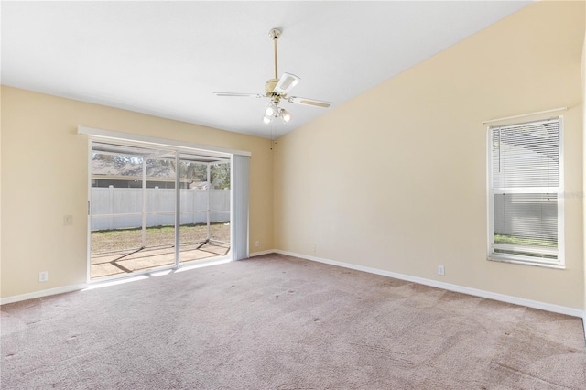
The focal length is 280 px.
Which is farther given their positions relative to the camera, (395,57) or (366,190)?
(366,190)

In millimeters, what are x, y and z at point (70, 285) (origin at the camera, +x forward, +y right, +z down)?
(3893, -3132, 1267)

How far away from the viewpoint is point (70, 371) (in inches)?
83.3

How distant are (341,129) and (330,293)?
2977 mm

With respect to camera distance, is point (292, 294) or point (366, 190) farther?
point (366, 190)

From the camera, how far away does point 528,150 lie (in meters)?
3.41

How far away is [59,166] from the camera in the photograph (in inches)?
149

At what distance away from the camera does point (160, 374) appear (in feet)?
6.83

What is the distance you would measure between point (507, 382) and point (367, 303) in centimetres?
159

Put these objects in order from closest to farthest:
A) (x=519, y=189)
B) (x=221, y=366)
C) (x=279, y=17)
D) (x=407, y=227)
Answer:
(x=221, y=366), (x=279, y=17), (x=519, y=189), (x=407, y=227)

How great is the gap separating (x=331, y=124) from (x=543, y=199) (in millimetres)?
3371

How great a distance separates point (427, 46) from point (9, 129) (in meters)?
5.49

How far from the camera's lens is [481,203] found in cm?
368

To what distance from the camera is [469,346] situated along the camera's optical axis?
8.12 feet

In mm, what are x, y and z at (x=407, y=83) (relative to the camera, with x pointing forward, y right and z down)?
(4344, 1801, -1744)

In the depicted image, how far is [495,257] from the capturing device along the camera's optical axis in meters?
3.58

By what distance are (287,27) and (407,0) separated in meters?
1.30

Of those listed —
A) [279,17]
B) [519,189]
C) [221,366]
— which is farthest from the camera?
[519,189]

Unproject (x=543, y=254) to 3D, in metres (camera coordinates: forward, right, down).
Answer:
(3.30, 2.98, 0.71)

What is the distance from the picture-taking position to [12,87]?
3.46m

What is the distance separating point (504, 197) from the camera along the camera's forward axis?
140 inches

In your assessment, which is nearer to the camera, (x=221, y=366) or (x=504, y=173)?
(x=221, y=366)

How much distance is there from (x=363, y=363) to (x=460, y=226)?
2.56 m
